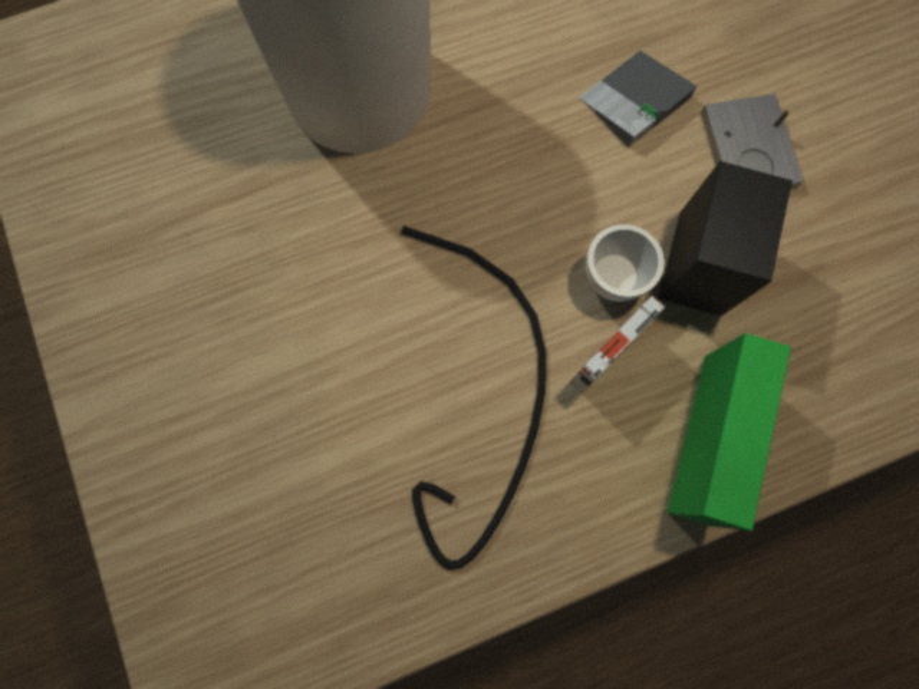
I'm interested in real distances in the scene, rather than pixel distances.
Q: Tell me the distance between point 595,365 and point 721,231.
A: 12.4 centimeters
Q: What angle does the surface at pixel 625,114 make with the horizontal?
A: 16 degrees
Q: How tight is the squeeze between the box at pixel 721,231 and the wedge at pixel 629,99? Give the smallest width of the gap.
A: 7.0 centimeters
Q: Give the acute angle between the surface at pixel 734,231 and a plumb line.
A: 90 degrees
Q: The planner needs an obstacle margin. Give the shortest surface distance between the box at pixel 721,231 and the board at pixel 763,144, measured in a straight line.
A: 2.2 centimeters
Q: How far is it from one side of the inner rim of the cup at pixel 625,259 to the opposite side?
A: 4.8 centimeters
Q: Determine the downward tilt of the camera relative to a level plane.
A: 77 degrees
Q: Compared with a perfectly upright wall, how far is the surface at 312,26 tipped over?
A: 0 degrees
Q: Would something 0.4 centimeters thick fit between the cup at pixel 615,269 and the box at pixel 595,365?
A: yep
